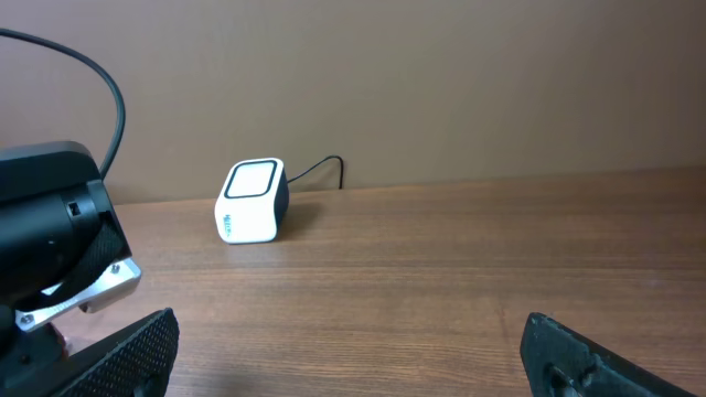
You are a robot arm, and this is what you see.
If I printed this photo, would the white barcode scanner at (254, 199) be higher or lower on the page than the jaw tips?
In the photo, the white barcode scanner at (254, 199) appears higher than the jaw tips.
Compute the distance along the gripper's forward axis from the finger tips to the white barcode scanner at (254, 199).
Looks like 0.385 m.
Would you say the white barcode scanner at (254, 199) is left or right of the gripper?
Should be left.
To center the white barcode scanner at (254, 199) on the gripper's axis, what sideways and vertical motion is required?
It's 0.137 m to the left and 0.140 m down.
